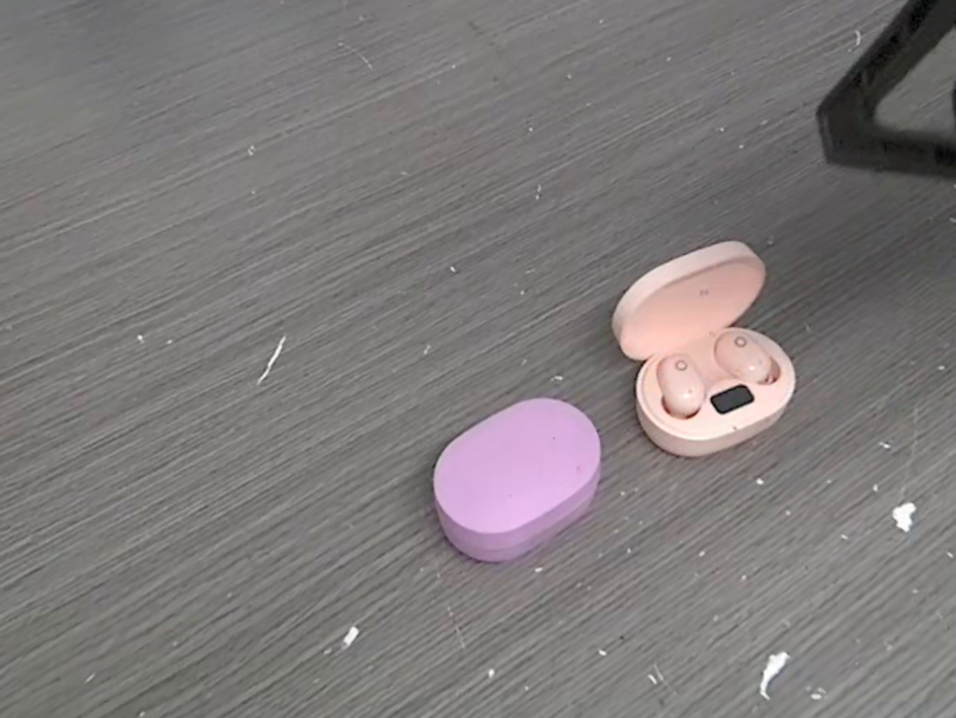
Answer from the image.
[request] For someone facing the lens head-on, which arm, left or right, could reach the earbud at (x=683, y=394) without crossing their body? Answer in JSON.
[reply] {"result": "left"}
[request] If only the right half of the picture were blacked out, would the earbud at (x=683, y=394) be mostly blacked out too? Answer in JSON.
[reply] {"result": "yes"}
